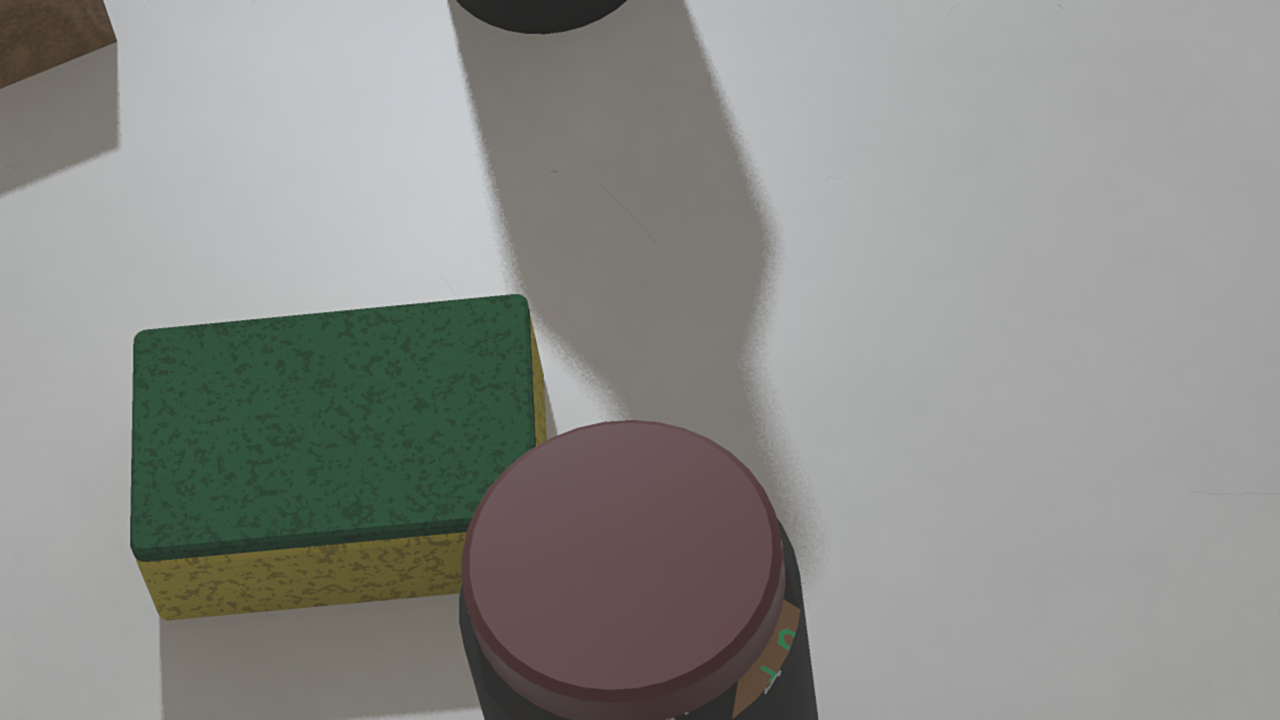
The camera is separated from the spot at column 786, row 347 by 102.0 cm.
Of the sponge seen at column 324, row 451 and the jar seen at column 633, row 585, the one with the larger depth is the sponge.
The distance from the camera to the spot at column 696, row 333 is 102.5 cm.
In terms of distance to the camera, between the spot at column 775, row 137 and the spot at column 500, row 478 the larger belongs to the spot at column 775, row 137.
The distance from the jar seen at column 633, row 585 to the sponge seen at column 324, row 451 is 15.0 cm.
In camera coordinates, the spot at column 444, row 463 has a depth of 96.9 cm.
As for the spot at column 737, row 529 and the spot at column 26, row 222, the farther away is the spot at column 26, row 222.
